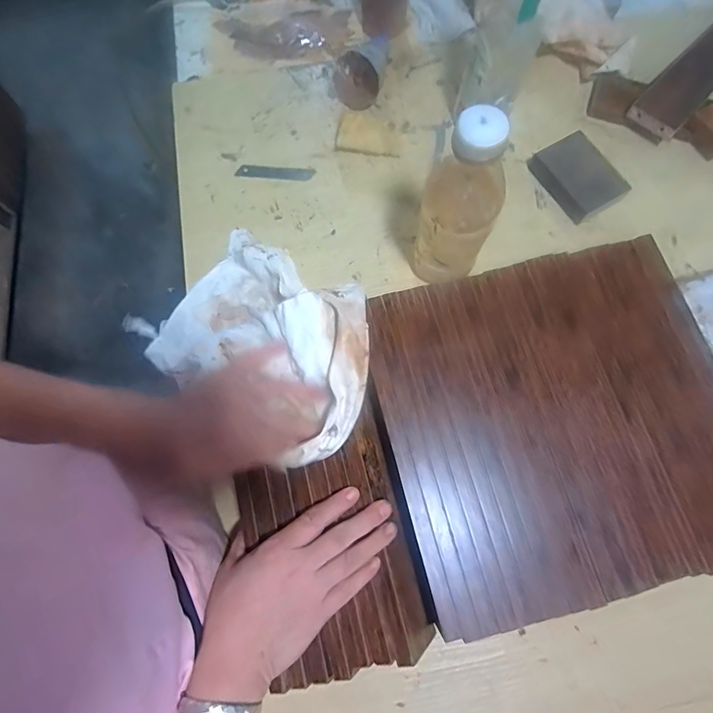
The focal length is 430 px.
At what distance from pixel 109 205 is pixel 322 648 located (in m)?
1.747

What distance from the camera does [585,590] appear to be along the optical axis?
34.9 cm

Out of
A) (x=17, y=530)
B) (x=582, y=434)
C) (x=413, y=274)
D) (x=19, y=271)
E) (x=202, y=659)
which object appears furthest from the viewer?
(x=19, y=271)

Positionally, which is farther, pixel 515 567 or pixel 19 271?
pixel 19 271

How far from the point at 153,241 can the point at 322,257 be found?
4.652ft

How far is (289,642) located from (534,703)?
9.48 inches

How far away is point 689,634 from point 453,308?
1.224 feet

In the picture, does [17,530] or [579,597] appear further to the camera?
[579,597]

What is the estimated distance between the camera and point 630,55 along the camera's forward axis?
0.552 meters

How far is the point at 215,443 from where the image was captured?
14.10 inches

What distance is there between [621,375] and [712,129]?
38.7 cm

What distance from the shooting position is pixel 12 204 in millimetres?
1513

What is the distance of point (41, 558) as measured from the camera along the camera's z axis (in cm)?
20.8

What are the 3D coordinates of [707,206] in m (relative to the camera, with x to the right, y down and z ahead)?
(0.433, -0.185, 0.527)

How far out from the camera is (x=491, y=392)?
15.95 inches

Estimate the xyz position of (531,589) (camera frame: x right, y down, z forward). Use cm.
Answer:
(14.5, 19.2, 35.3)

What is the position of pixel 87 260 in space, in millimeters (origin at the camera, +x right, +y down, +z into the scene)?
(-1025, -364, 1627)

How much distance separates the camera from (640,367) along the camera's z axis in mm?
406

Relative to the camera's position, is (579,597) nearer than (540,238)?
Yes

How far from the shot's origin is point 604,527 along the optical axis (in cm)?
36.7

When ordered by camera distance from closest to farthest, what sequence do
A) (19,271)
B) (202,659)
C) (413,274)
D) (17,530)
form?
(17,530)
(202,659)
(413,274)
(19,271)

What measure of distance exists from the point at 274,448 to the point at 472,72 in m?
0.449

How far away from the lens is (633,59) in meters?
0.553
